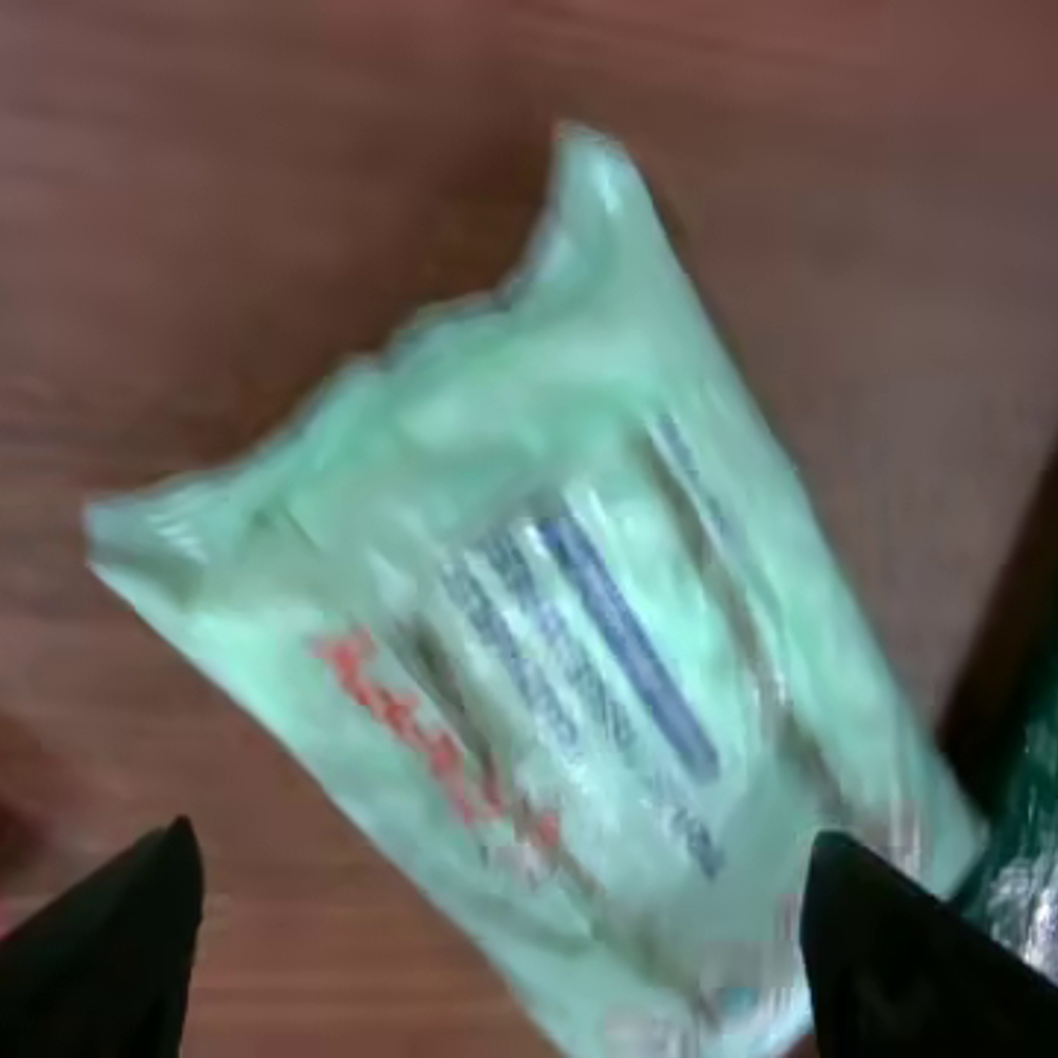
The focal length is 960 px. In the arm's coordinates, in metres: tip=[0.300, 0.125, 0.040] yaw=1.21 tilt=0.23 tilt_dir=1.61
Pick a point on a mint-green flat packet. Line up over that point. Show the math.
Mint-green flat packet: at (542, 648)
Spot straight below the gripper: (457, 729)
Gap right in the picture ≈ 0.011 m
Gap up in the picture ≈ 0.011 m
Picture right, in the arm's axes = (cos(yaw), sin(yaw)) = (cos(1.21), sin(1.21)) = (0.353, 0.936)
Picture up, in the arm's axes = (-sin(yaw), cos(yaw)) = (-0.936, 0.353)
Move = gap right × picture right + gap up × picture up = 0.011 × (0.353, 0.936) + 0.011 × (-0.936, 0.353) = (-0.006, 0.014) m
New position = tip + move = (0.300, 0.125) + (-0.006, 0.014) = (0.294, 0.139) m
Distance to move = √((-0.006)² + 0.014²) = 0.015 m
Lined up before moving (within 0.02 m)? 0.015 < 0.02, so yes
